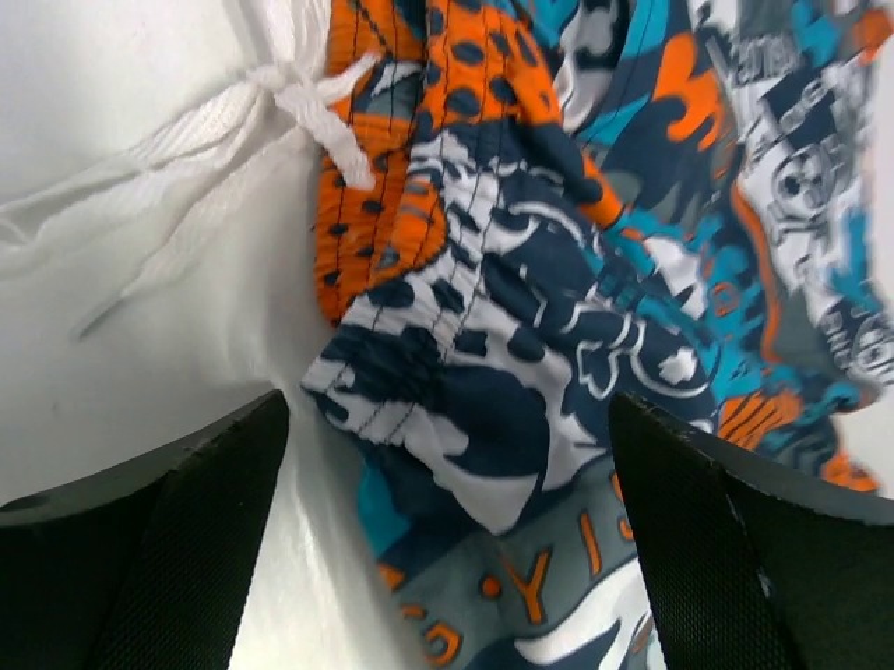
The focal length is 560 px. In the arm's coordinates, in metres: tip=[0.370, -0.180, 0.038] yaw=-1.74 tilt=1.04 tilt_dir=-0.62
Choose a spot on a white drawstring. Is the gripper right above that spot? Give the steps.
White drawstring: at (193, 147)
Where the gripper would land: (442, 397)
Error right in the picture: about -0.057 m
Error up in the picture: about 0.064 m
Picture right, in the arm's axes = (cos(yaw), sin(yaw)) = (cos(-1.74), sin(-1.74)) = (-0.168, -0.986)
Picture up, in the arm's axes = (-sin(yaw), cos(yaw)) = (0.986, -0.168)
Move = error right * picture right + error up * picture up = -0.057 * (-0.168, -0.986) + 0.064 * (0.986, -0.168) = (0.073, 0.045) m
New position = tip + move = (0.370, -0.180) + (0.073, 0.045) = (0.443, -0.135) m
Distance to move = sqrt(0.073^2 + 0.045^2) = 0.086 m
Lined up (within 0.02 m)? 0.086 >= 0.02, so no
